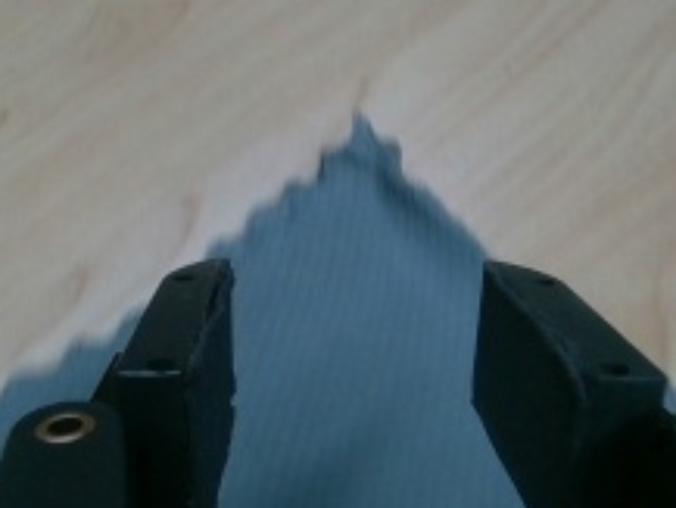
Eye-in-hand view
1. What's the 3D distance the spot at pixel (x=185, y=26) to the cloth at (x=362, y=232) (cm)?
9.1 cm
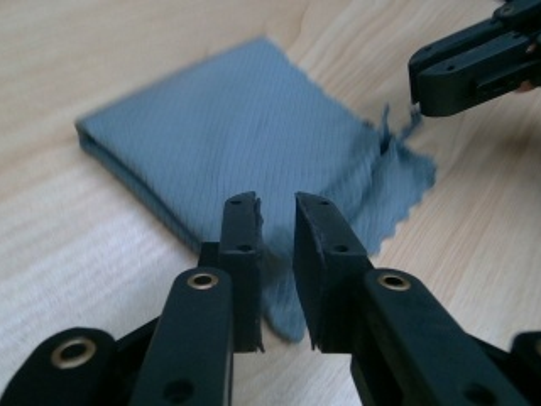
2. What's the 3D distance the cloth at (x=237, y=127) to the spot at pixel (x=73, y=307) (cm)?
10.3 cm
